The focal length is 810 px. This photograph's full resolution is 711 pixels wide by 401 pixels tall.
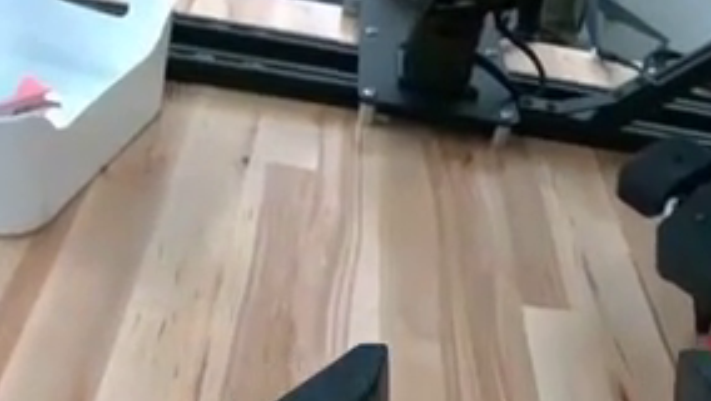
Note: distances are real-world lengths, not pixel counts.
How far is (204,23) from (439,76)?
0.20 m

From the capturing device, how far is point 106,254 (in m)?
0.48

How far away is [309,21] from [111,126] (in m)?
0.28

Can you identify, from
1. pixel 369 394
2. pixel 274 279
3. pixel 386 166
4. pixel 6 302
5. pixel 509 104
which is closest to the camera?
pixel 369 394

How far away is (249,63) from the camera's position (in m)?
0.65

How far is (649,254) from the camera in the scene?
1.818 ft

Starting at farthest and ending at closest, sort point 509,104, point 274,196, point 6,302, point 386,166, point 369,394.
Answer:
point 509,104, point 386,166, point 274,196, point 6,302, point 369,394

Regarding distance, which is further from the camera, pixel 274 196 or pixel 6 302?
pixel 274 196

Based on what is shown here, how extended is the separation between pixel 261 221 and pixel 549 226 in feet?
0.65

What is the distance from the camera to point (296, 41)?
0.68 meters

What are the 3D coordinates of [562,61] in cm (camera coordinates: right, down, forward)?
(19.7, -13.2, 76.3)

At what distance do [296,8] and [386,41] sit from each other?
4.94 inches

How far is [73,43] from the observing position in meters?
0.60

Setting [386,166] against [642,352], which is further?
[386,166]

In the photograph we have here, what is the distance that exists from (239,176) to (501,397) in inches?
9.19

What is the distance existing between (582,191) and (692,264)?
0.723 ft

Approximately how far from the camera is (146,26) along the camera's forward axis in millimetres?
576

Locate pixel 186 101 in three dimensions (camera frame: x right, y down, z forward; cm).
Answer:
(-12.0, -7.1, 61.9)

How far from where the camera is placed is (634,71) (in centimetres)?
76.8

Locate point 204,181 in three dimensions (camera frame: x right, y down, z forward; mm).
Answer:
(-96, -11, 545)

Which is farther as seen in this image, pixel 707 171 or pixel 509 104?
pixel 509 104

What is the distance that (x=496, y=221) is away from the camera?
1.831 ft

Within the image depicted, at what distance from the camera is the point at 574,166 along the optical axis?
636 mm
